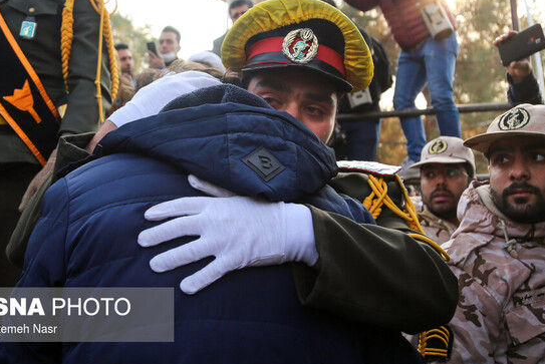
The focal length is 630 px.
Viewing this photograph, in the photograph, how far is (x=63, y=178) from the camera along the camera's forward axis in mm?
1444

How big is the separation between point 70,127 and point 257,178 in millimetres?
1963

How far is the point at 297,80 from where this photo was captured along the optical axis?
7.49 ft

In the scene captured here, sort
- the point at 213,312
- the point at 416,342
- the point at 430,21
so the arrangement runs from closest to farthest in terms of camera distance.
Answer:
the point at 213,312, the point at 416,342, the point at 430,21

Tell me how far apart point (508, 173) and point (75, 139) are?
218 centimetres

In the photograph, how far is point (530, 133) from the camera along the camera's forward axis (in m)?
3.09

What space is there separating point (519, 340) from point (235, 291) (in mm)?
1990

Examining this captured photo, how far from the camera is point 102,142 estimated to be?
1433mm

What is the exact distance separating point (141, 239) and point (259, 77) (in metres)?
1.19

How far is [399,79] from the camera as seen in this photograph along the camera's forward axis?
5506mm

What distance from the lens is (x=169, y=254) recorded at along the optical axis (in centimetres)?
126

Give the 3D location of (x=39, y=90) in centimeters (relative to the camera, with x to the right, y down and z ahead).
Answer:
(-114, -45, 311)

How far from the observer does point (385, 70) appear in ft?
16.2

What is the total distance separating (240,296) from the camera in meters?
1.26

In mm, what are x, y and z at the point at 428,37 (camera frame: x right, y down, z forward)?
(1283, -1192, 5253)

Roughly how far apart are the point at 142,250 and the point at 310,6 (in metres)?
1.44

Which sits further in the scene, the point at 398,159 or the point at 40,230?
the point at 398,159

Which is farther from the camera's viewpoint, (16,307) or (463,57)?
(463,57)

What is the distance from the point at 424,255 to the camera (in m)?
1.43

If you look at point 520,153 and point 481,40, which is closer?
point 520,153

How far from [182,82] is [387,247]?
2.75 feet

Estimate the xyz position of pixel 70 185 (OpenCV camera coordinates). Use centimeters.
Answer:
(-45, 1, 140)

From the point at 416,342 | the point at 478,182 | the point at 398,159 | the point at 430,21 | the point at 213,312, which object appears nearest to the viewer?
the point at 213,312
